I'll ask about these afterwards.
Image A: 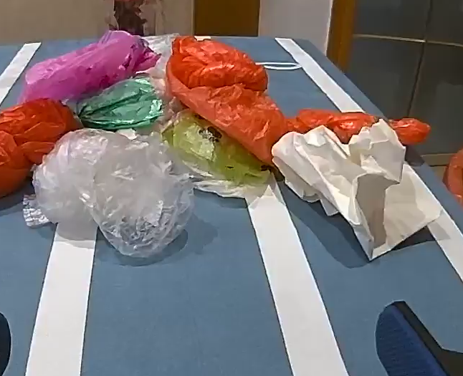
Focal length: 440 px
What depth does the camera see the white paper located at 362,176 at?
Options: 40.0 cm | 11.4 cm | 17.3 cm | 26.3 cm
26.3 cm
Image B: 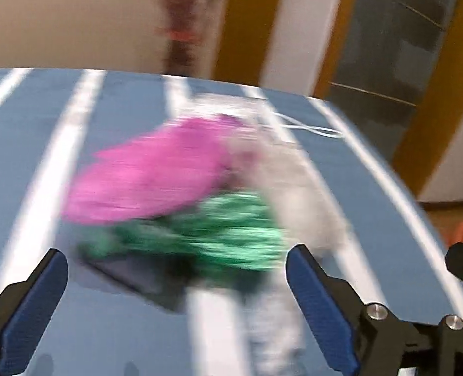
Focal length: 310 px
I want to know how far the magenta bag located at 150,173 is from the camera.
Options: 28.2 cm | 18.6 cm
18.6 cm
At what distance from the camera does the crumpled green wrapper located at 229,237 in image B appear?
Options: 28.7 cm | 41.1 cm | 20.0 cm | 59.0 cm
20.0 cm
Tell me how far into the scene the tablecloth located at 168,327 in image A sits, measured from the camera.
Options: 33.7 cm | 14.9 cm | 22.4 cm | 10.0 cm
22.4 cm
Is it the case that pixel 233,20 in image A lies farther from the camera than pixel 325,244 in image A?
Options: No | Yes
Yes
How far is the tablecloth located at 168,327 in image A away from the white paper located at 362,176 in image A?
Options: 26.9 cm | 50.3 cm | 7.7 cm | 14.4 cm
14.4 cm
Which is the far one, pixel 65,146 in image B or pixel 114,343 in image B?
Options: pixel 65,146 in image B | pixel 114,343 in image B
pixel 65,146 in image B
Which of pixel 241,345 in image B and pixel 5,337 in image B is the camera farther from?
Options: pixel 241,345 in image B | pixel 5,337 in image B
pixel 241,345 in image B
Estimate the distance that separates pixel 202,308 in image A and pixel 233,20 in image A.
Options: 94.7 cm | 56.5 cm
94.7 cm
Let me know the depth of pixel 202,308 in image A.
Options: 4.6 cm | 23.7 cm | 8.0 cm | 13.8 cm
23.7 cm
